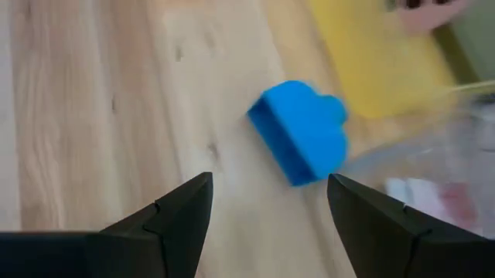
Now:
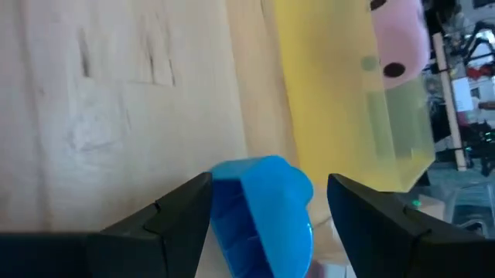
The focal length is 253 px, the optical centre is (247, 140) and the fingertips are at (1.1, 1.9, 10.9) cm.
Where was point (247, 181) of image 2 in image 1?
[276, 101]
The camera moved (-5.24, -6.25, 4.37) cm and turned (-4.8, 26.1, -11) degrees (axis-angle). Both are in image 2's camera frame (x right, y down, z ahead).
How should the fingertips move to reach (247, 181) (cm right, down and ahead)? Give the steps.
Match in image 1: (276, 101)
Lens distortion: small
Without the rotation = (276, 101) rotated by (4.8, -26.1, 11) degrees = (167, 71)
Disparity in y = 71 − 181 = -110 px
Pixels from centre = 71 − 140 = -69 px
Depth = (focal length × move down − pixels from centre × move ahead) ÷ disparity = (253 × (-6.25) − (-69) × 4.37) ÷ (-110) = (-1581.25 − (-301.53)) ÷ (-110) = -1279.72 ÷ (-110) = 11.6 cm
Right of the camera = (x − centre x) × depth ÷ focal length = (247 − 247) × 11.6 ÷ 253 = 0.0 cm
Down from the camera = (y − centre y) × depth ÷ focal length = (181 − 140) × 11.6 ÷ 253 = 1.9 cm
From the fingertips = (right, down, depth) − fingertips = (0.0, 1.9, 11.6) − (1.1, 1.9, 10.9) = (-1.1, 0.0, 0.7) cm
Would the fingertips close on that exact spot? maybe
